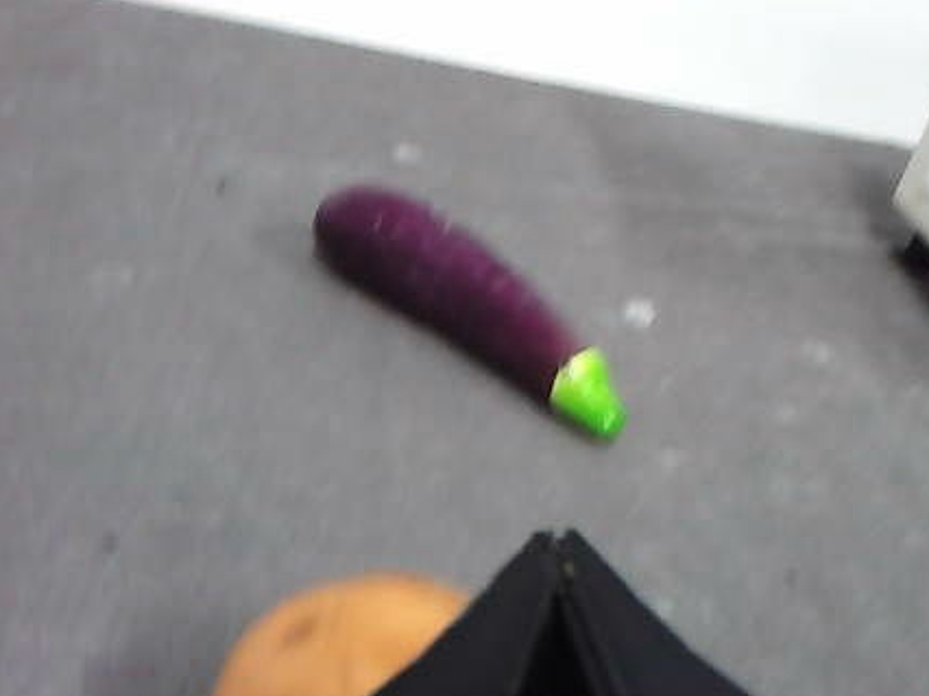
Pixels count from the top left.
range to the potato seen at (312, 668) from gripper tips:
4.1 inches
